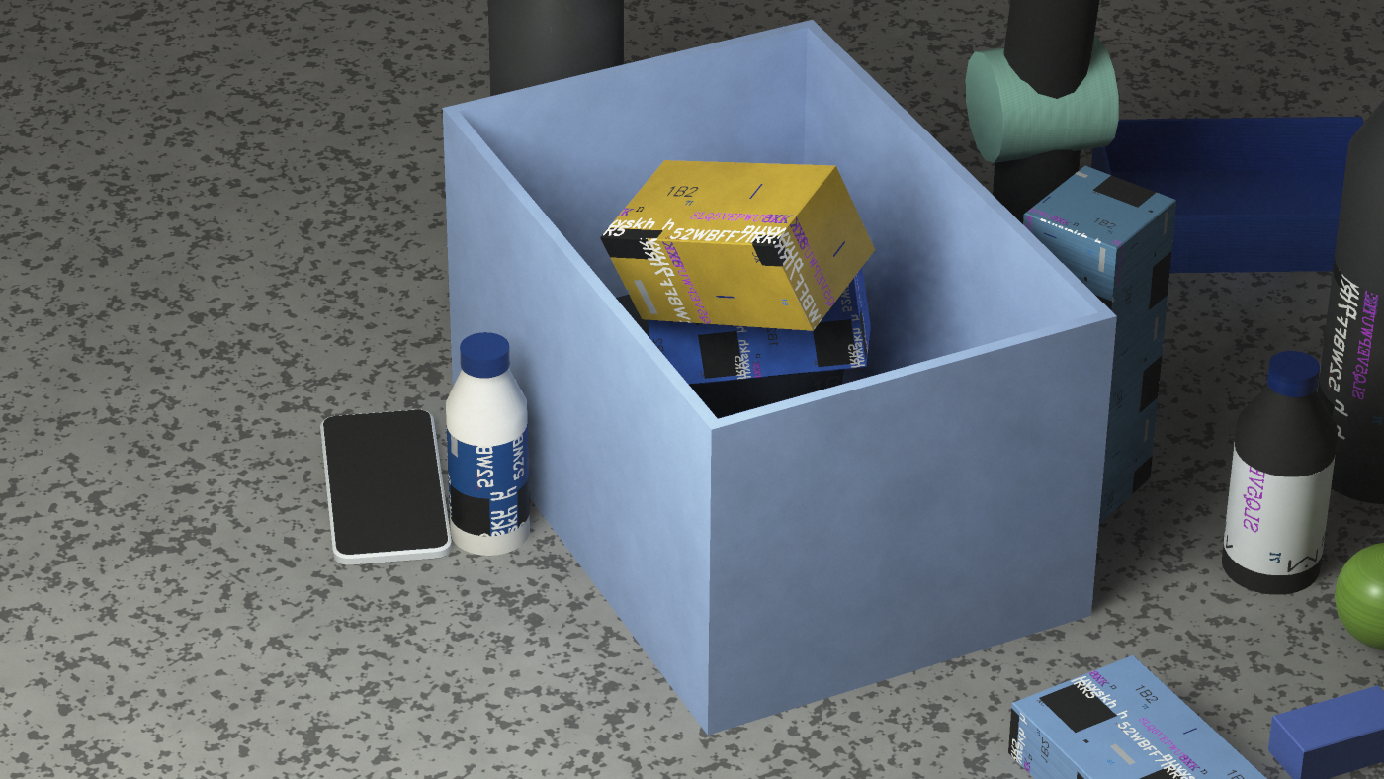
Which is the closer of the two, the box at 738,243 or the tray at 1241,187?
the box
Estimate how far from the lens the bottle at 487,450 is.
2.32 metres
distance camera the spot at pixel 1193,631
2.31 metres
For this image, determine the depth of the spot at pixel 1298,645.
2.30 metres
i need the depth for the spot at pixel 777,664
2.22 metres
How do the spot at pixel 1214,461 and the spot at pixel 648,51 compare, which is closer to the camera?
the spot at pixel 1214,461
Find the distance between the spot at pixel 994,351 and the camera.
2.16 metres
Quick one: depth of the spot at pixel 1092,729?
2.17 metres
